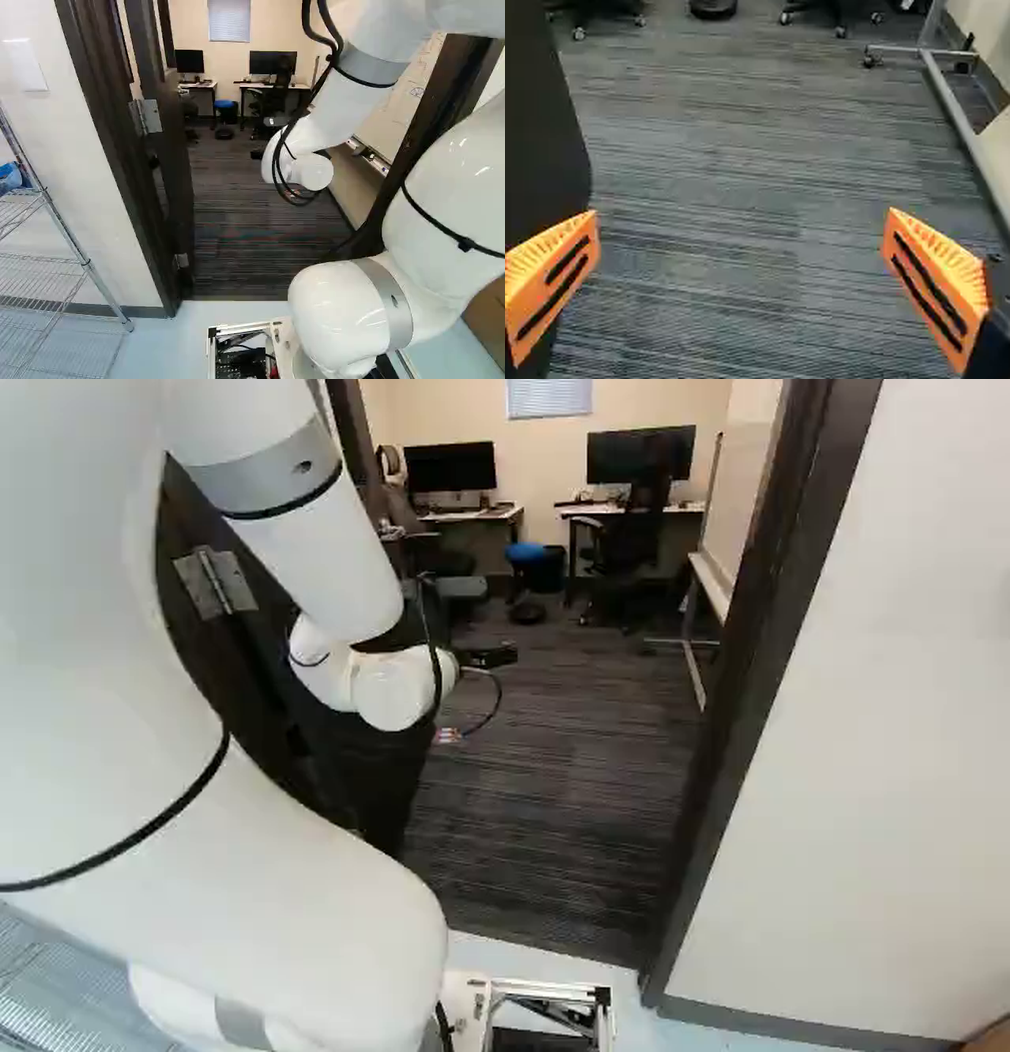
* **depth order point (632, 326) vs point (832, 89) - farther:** Point (832, 89).
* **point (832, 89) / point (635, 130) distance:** 0.95 m.
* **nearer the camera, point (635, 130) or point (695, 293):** Point (695, 293).
